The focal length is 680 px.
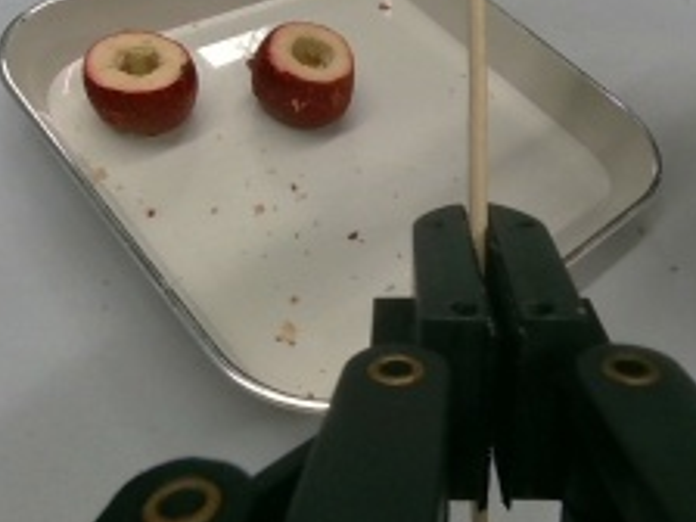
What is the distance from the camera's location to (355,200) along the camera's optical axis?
7.43 inches

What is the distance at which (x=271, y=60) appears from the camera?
187mm

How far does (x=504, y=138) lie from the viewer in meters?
0.21

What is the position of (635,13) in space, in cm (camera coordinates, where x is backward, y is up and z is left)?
(-27.7, 10.7, -12.5)

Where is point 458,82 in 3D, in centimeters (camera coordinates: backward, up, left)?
(-22.6, 6.1, -3.8)

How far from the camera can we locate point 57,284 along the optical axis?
164 millimetres

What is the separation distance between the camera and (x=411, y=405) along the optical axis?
0.214ft

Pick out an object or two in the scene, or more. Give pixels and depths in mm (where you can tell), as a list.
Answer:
- thin wooden skewer (476, 38)
- metal tray (613, 116): 208 mm

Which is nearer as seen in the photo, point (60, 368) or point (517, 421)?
point (517, 421)

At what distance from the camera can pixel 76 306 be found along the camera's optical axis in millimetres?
162

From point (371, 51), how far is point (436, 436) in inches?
7.44

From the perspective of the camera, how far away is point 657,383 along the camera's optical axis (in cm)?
6.5

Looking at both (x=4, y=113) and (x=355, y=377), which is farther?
(x=4, y=113)

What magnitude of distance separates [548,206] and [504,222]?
0.11m

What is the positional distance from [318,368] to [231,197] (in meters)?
0.05

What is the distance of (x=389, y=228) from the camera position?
7.27 inches

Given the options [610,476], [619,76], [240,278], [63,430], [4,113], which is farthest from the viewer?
[619,76]

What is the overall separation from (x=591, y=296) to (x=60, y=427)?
135mm
